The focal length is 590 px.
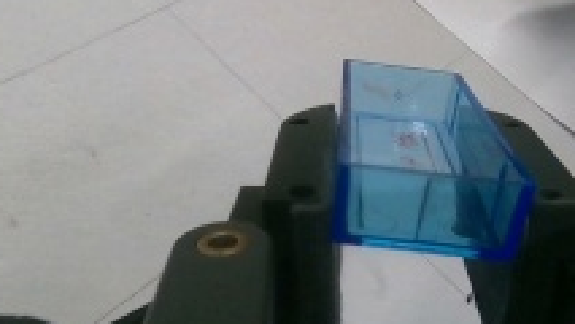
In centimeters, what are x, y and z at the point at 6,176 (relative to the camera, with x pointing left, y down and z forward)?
(8.9, 0.5, 19.9)

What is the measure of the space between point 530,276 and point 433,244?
0.052ft

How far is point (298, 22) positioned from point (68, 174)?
0.366 ft

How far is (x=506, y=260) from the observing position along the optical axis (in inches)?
3.44

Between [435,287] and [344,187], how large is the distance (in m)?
0.12

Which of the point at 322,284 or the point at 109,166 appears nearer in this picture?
the point at 322,284

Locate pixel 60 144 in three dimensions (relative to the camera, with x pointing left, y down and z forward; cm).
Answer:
(7.5, -0.5, 20.8)

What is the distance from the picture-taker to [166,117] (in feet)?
0.72

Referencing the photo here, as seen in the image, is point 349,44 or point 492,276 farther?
point 349,44

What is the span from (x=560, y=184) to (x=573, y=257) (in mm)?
12

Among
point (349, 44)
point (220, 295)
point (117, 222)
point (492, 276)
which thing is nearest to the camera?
point (220, 295)

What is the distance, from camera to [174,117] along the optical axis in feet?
0.72

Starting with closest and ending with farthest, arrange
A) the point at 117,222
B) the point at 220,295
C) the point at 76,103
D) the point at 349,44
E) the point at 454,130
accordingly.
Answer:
the point at 220,295, the point at 454,130, the point at 117,222, the point at 76,103, the point at 349,44

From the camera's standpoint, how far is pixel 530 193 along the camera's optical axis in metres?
0.08

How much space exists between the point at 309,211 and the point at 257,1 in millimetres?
189

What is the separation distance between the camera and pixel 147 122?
0.712 feet

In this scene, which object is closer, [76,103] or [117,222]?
[117,222]

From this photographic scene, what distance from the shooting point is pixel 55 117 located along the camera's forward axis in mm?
214

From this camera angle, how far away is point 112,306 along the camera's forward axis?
17.9cm

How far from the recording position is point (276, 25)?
0.25 meters

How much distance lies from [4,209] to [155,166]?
0.05 m

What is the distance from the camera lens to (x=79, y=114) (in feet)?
0.71

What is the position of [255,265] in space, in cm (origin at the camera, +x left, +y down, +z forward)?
(0.4, 1.4, 7.6)
